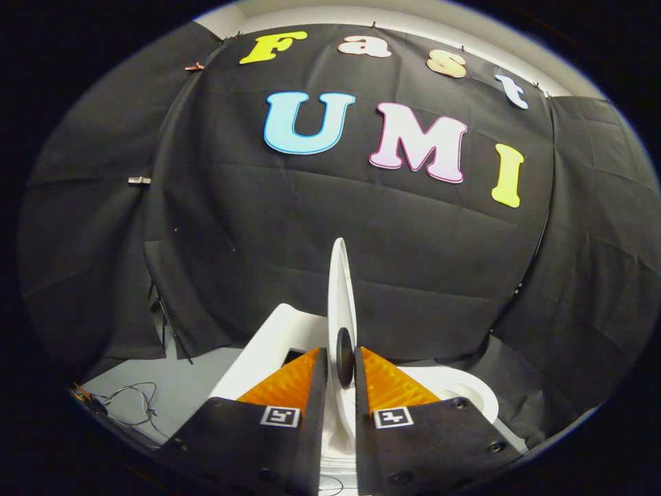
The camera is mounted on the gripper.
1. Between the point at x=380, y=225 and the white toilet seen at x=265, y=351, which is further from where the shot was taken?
The point at x=380, y=225 is the farther one.
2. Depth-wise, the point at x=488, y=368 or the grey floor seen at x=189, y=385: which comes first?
The grey floor seen at x=189, y=385, I think.
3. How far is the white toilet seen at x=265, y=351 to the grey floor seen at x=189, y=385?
Best guess: 84.1 cm.
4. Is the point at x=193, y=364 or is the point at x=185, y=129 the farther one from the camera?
The farther one is the point at x=193, y=364.
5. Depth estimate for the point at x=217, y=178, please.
It's roughly 70.4 cm from the lens.
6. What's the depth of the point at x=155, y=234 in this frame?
Its depth is about 70.8 cm.
